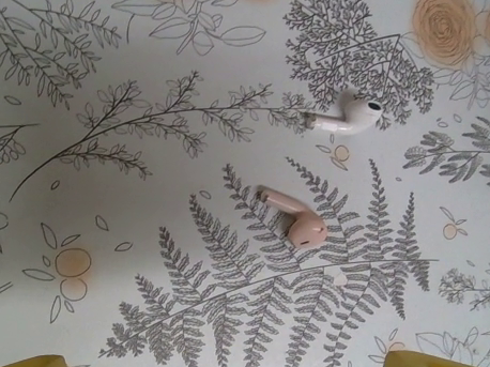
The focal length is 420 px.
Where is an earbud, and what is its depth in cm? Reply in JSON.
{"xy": [307, 233], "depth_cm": 17.5}
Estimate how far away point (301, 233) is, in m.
0.17
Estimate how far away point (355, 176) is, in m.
0.19
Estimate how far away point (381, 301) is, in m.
0.20
